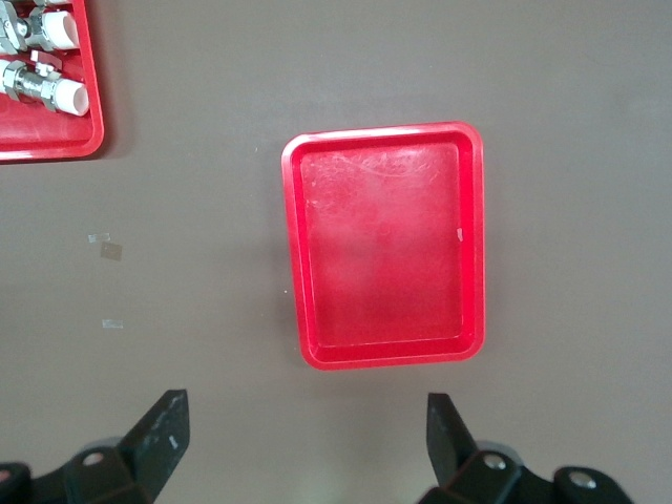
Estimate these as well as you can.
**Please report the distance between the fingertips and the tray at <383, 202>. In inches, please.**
About 17.0 in straight-line.

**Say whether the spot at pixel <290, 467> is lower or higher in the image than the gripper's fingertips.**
In the image, the spot at pixel <290, 467> appears lower than the gripper's fingertips.

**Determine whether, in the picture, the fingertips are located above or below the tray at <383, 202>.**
In the picture, the fingertips are below the tray at <383, 202>.

